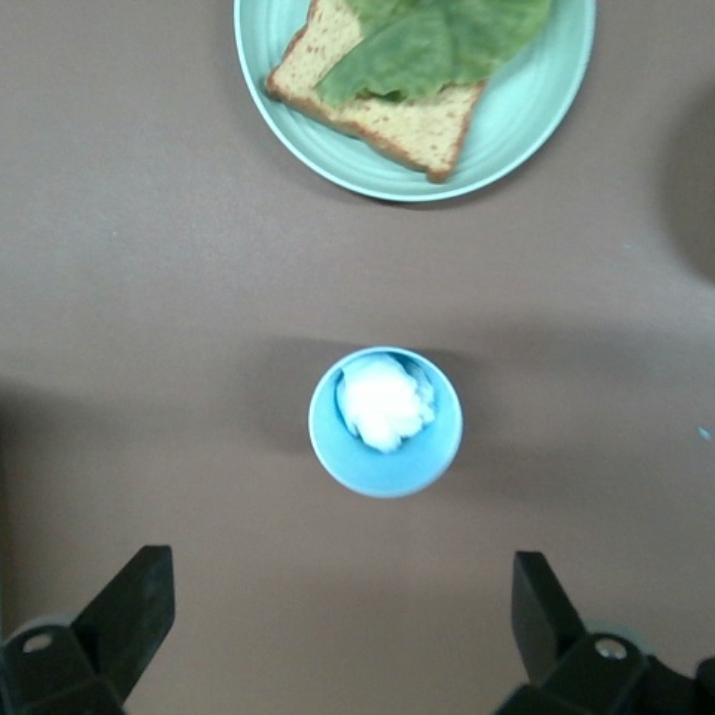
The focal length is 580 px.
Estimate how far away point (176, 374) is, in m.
0.37
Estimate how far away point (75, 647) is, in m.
0.11
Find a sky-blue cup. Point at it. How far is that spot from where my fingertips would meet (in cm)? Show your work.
Where the fingertips would meet: pixel (343, 582), depth ≈ 16.4 cm
Sky-blue cup: pixel (399, 472), depth ≈ 32.0 cm
Ahead = object depth - fingertip depth = 32.0 - 16.4 = 15.6 cm
Right of the fingertips ≈ 2.1 cm
Down from the fingertips ≈ -0.2 cm
Straight-line distance = sqrt(ahead^2 + right^2 + down^2) = sqrt(15.6^2 + 2.1^2 + (-0.2)^2) = 15.7 cm
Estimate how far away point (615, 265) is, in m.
0.36
